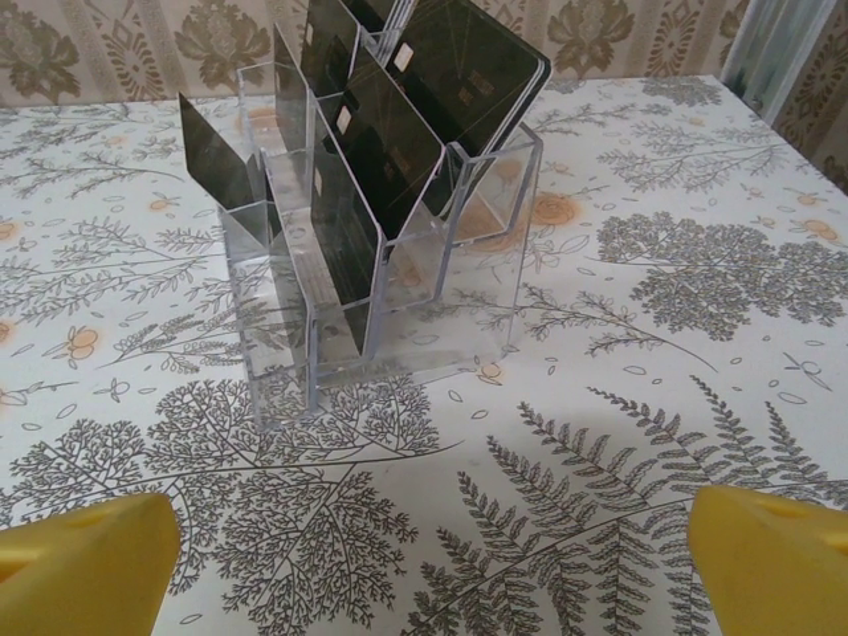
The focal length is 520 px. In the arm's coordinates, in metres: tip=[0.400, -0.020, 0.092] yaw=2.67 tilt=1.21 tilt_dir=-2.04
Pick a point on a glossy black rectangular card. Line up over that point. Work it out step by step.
Glossy black rectangular card: pixel (331, 32)
Going straight down, the gripper lands at: (435, 627)
Gap right in the picture: about -0.042 m
Gap up in the picture: about 0.216 m
Picture right, in the arm's axes = (cos(yaw), sin(yaw)) = (cos(2.67), sin(2.67)) = (-0.891, 0.454)
Picture up, in the arm's axes = (-sin(yaw), cos(yaw)) = (-0.454, -0.891)
Move = gap right * picture right + gap up * picture up = -0.042 * (-0.891, 0.454) + 0.216 * (-0.454, -0.891) = (-0.061, -0.212) m
Target = tip + move = (0.400, -0.020) + (-0.061, -0.212) = (0.339, -0.232) m
Length of the move = sqrt((-0.061)^2 + (-0.212)^2) = 0.221 m
Lined up already (within 0.02 m)? 0.221 >= 0.02, so no
